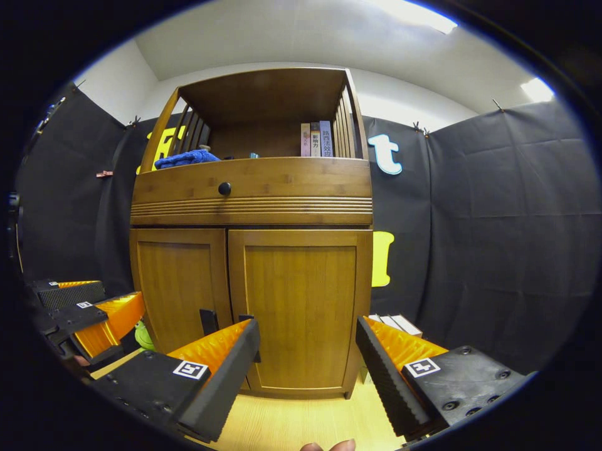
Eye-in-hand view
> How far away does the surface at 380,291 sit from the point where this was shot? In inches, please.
35.3 inches
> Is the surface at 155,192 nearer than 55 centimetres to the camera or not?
yes
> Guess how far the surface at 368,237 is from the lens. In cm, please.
35.5 centimetres
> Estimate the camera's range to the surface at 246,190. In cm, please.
36.8 centimetres
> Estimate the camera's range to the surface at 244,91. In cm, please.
52.5 centimetres
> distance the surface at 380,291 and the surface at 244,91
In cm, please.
113.6 centimetres
